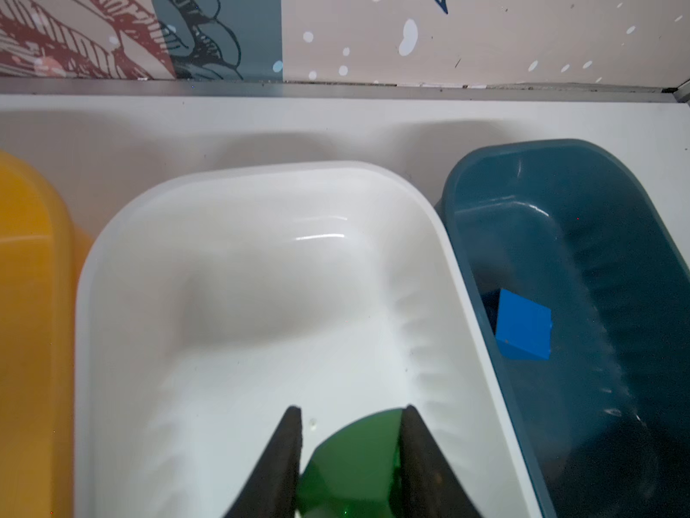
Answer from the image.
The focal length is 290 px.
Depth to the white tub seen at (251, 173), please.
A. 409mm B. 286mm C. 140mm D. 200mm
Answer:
C
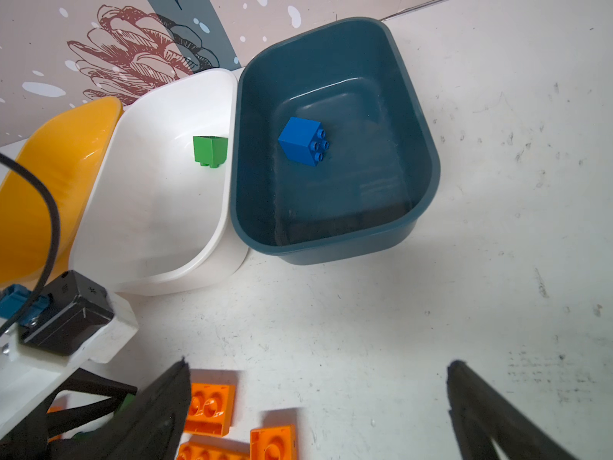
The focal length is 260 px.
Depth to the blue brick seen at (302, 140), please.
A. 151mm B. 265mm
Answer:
B
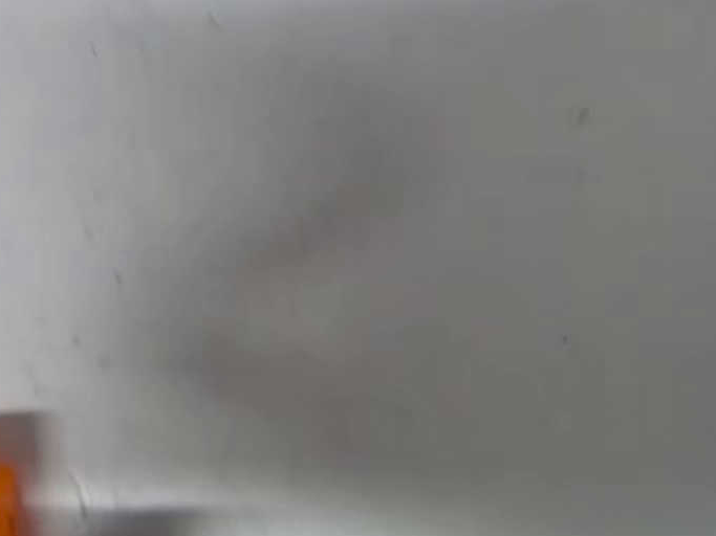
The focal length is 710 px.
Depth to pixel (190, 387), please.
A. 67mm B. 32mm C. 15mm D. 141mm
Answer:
D
